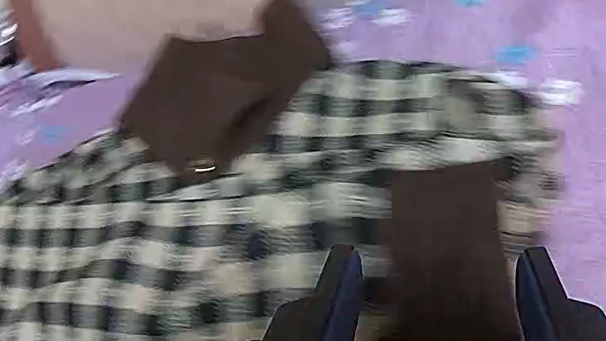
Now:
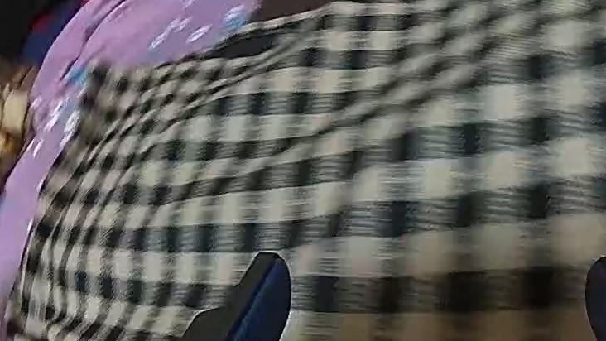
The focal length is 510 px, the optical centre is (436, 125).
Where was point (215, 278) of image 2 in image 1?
out of view
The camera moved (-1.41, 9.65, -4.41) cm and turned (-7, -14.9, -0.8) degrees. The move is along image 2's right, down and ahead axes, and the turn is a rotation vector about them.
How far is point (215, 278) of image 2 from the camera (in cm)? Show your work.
Match in image 1: out of view, so can't triangulate
Depth ≈ 20.7 cm
